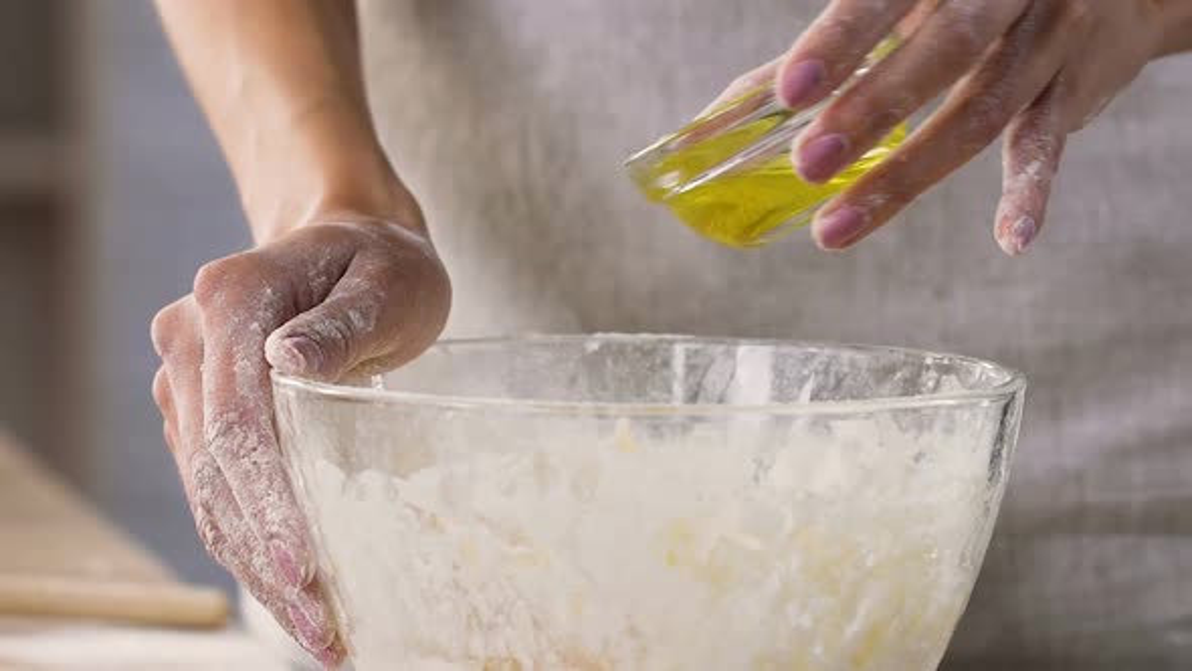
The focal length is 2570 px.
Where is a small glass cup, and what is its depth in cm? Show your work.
Location: (746, 168)
Edge pixels: (645, 195), (906, 126)
Span in pixels = √((906 − 645)² + (195 − 126)²) = 270 px
Real span ≈ 8.4 cm
Depth = focal length × real span / span in pixels = 2570 × 8.4 / 270 = 80.0 cm
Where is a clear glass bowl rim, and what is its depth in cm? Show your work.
Location: (574, 407)
Edge pixels: (277, 382), (1023, 382)
Span in pixels = 1023 − 277 = 746 px
Real span ≈ 21.5 cm
Depth = focal length × real span / span in pixels = 2570 × 21.5 / 746 = 74.1 cm
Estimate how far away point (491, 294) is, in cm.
115.0
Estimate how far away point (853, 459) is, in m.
0.707
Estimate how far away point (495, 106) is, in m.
1.143
